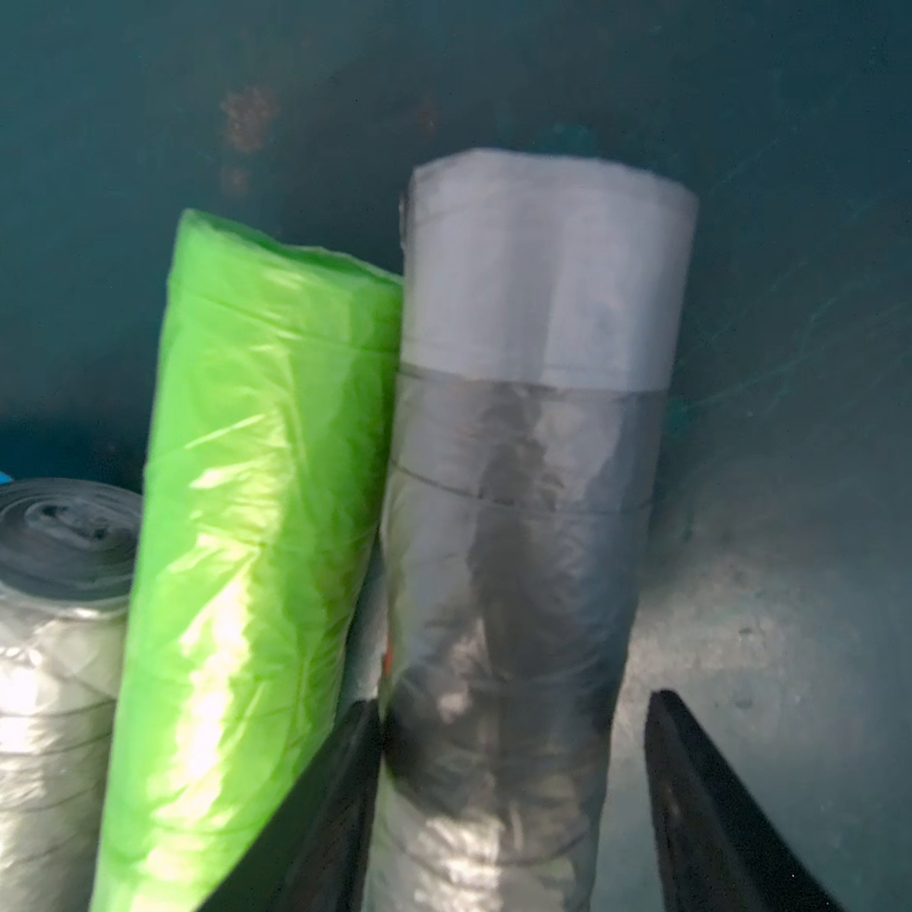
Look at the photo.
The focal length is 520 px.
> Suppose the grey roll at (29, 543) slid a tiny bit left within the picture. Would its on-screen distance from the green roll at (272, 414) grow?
yes
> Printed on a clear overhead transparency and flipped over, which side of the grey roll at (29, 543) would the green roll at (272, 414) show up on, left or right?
left
